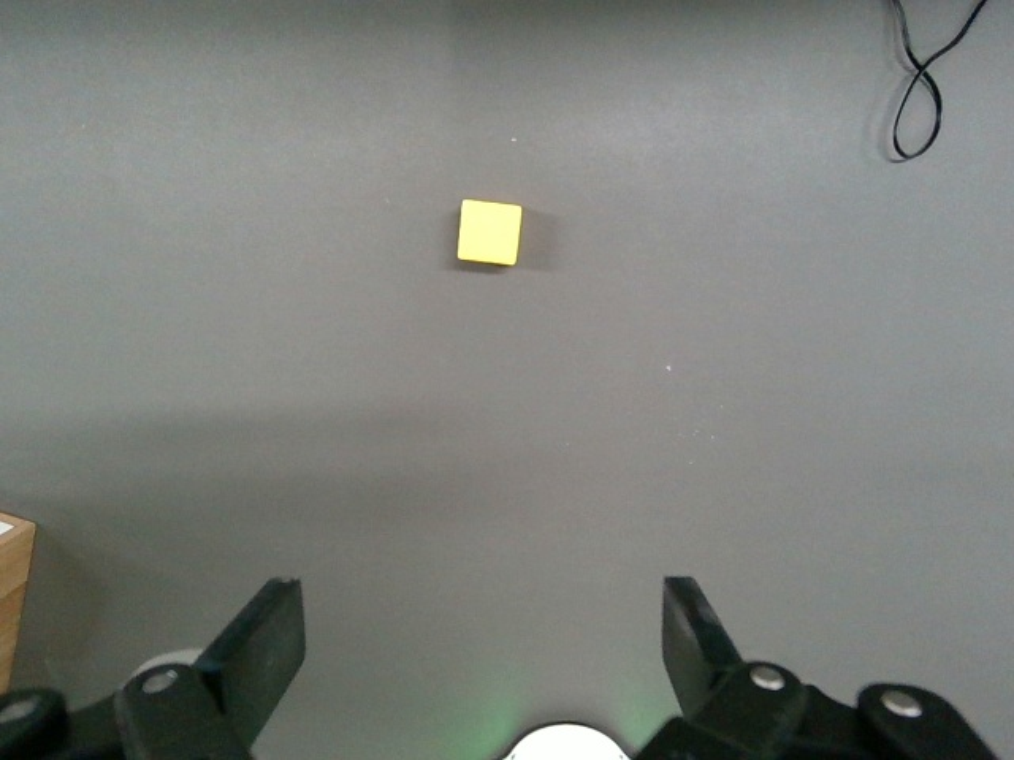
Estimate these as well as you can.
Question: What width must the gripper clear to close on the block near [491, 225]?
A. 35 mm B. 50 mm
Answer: B

